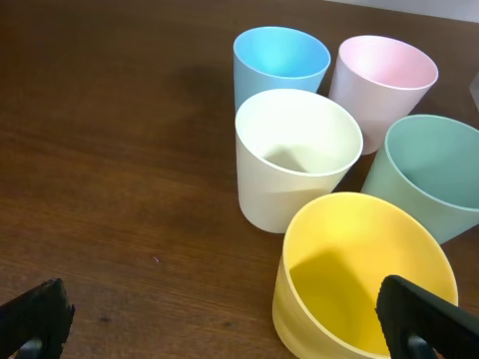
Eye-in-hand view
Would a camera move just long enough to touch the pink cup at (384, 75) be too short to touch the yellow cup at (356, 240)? no
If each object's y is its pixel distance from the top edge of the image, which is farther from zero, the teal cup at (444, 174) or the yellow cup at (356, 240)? the yellow cup
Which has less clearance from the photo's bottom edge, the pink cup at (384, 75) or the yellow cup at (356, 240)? the yellow cup
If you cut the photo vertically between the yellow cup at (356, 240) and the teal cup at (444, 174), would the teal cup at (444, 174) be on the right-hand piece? yes
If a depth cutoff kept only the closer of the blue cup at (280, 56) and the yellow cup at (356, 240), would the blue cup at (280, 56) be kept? no
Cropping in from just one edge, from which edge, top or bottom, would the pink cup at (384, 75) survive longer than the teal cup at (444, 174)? bottom
